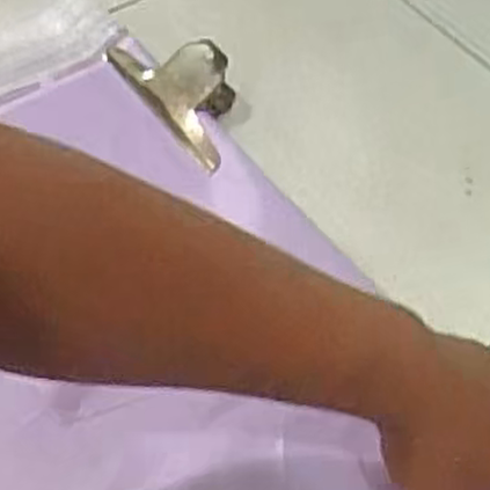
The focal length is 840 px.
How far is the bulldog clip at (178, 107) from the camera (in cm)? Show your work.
Edges: (110, 42), (220, 164)
True size ≈ 12.1 cm
Size in the image = √((220 - 110)² + (164 - 42)²) = 164 px
Depth = focal length · true size / size in the image = 840 · 12.1 / 164 = 62.0 cm
